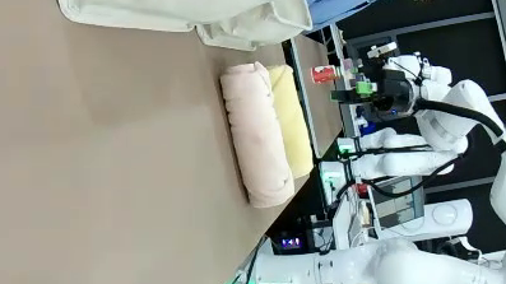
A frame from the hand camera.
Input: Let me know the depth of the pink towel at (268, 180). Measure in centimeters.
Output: 67.0 cm, roughly.
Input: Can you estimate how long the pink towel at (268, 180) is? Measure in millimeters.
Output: Looks like 212 mm.
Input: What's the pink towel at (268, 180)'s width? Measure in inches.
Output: 2.8 in
